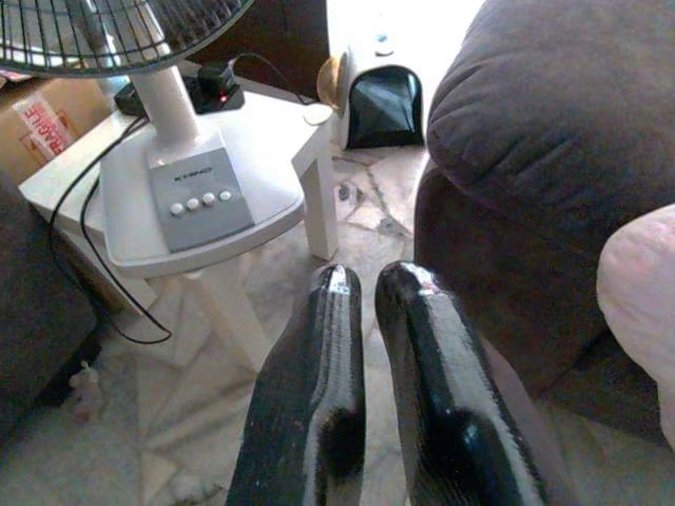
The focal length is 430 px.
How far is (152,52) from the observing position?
0.34 m

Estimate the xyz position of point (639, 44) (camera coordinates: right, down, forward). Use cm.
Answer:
(23.6, -16.5, 33.7)

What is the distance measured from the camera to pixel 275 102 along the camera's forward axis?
721 millimetres

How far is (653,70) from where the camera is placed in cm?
32.2

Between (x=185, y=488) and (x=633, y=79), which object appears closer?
(x=633, y=79)

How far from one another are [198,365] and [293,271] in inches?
10.98

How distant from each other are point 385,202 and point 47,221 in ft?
2.33

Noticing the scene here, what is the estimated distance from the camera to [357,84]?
3.670ft

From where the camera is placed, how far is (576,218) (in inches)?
12.44

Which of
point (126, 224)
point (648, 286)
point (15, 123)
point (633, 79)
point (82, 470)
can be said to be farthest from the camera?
point (82, 470)

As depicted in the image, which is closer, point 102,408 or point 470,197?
point 470,197

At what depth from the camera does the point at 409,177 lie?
1126 mm

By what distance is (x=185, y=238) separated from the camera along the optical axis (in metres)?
0.48

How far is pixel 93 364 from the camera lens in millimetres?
872

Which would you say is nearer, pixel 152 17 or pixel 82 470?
pixel 152 17

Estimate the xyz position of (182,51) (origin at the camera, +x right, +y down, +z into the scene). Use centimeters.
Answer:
(-13.3, -16.8, 35.2)

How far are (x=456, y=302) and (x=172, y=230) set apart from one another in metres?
0.47

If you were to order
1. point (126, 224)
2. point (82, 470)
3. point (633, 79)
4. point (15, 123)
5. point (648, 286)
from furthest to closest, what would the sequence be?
point (82, 470) → point (15, 123) → point (126, 224) → point (633, 79) → point (648, 286)

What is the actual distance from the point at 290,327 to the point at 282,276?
88.9 centimetres

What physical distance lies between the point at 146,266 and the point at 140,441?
47.6 cm

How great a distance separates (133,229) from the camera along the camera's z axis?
50.2 centimetres

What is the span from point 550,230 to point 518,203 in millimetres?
33

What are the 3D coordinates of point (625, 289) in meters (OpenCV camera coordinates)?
(0.168, 0.022, 0.252)
